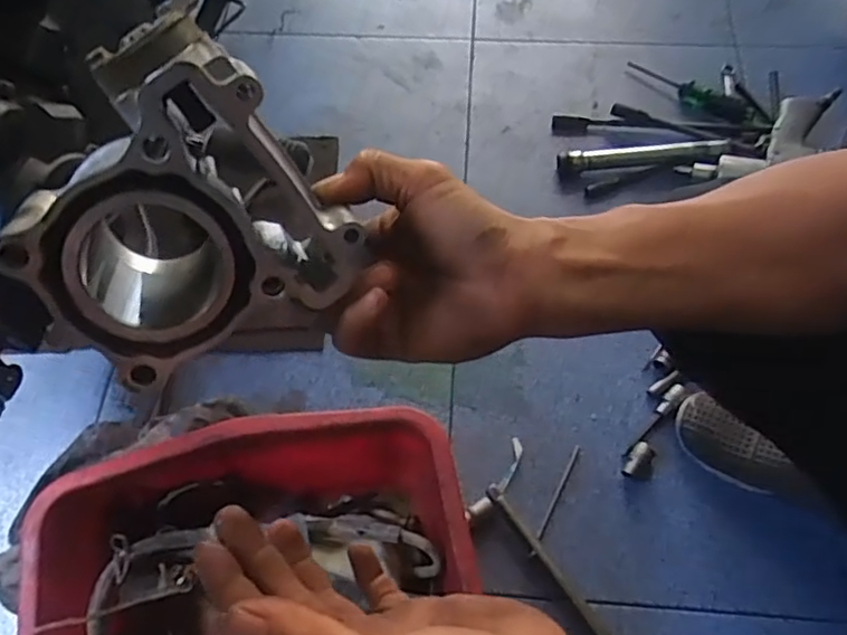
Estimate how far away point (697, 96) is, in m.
0.932
